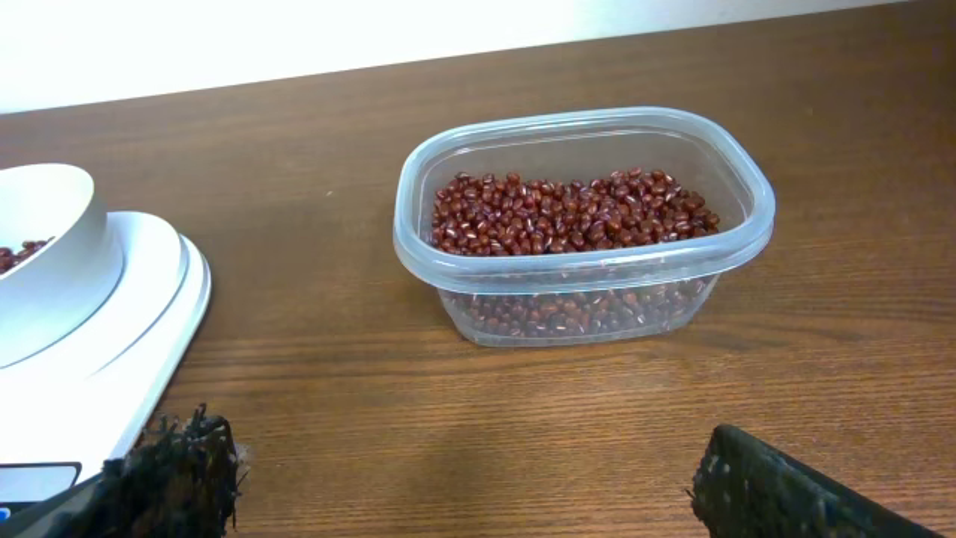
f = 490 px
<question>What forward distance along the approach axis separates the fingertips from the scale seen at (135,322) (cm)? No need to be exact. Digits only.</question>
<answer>13</answer>
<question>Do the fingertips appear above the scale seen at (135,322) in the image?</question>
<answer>no</answer>
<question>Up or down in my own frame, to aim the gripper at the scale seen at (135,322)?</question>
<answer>down</answer>
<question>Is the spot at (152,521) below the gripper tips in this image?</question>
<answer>yes</answer>
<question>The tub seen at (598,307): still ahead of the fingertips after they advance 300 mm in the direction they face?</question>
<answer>no</answer>
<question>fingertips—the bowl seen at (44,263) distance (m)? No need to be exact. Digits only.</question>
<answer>0.22</answer>
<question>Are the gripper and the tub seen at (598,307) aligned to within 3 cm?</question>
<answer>no</answer>
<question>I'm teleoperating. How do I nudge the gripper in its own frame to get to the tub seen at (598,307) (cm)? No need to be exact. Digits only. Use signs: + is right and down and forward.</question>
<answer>5, 3, 11</answer>
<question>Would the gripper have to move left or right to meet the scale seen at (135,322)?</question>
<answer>left</answer>
